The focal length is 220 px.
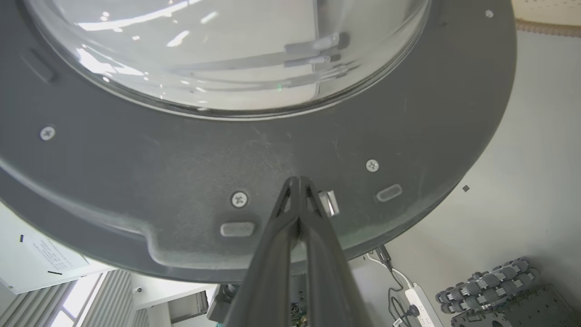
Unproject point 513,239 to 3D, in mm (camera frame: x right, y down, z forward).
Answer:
(407, 140, 389)

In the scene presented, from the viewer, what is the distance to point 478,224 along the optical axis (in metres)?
0.46

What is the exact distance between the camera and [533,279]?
1.093 ft

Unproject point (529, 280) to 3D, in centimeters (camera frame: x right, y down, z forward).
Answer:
(38.3, 18.9, 33.3)

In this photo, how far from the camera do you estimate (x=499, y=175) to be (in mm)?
420

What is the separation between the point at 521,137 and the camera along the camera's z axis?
1.242 feet

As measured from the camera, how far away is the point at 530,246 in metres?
0.36

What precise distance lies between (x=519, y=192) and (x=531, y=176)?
0.112 ft

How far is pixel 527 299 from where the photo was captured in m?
0.33

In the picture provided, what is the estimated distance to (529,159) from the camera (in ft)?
1.20

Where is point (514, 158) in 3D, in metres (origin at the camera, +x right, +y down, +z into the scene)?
(0.410, -0.007, 0.391)

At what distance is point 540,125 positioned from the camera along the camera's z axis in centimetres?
34.6

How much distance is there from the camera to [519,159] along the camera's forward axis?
0.38 m
